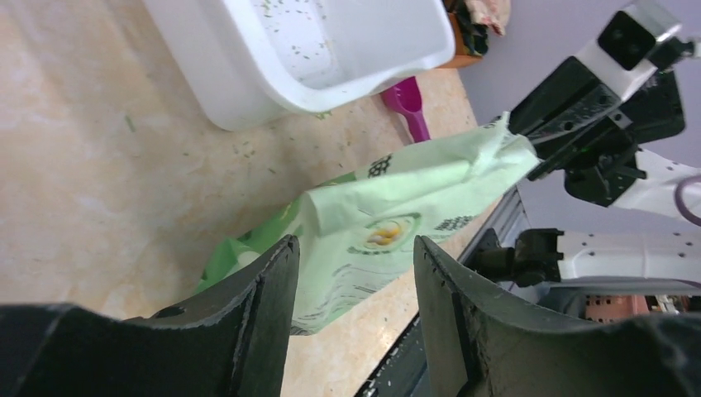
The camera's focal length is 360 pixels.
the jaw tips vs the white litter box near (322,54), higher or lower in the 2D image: lower
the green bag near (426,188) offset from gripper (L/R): right by 0.037m
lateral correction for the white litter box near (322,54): left
